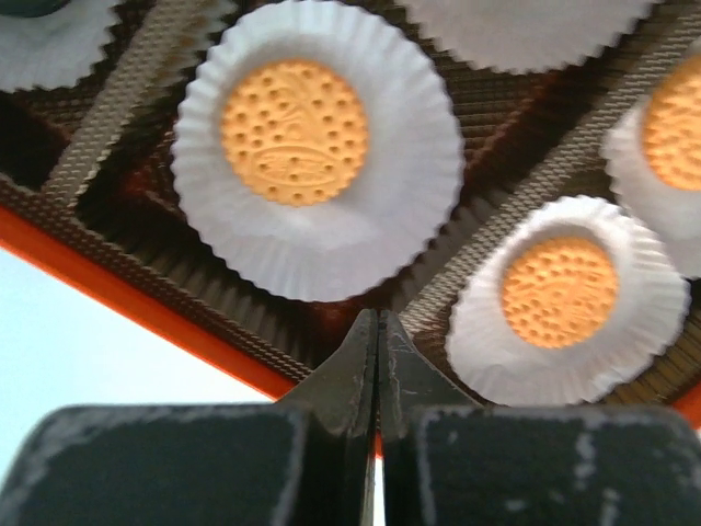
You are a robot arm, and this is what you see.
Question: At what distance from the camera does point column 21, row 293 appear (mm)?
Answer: Looks like 193 millimetres.

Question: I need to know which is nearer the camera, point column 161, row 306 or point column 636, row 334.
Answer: I'd say point column 161, row 306.

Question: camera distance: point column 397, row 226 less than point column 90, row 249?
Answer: No

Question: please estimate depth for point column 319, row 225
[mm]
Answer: Maybe 173 millimetres.

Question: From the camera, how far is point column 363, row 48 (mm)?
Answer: The camera is 143 millimetres from point column 363, row 48.

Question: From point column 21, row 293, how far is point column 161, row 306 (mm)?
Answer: Roughly 80 millimetres.

